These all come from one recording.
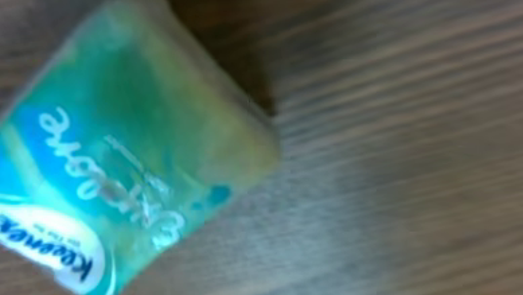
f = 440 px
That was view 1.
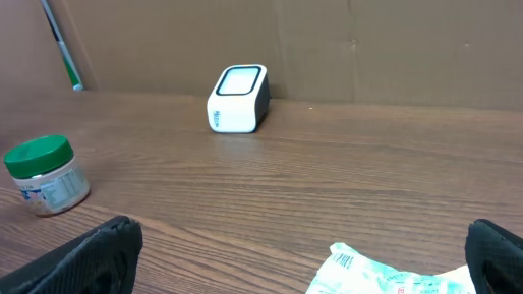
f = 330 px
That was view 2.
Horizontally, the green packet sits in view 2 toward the right.
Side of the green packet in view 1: left.
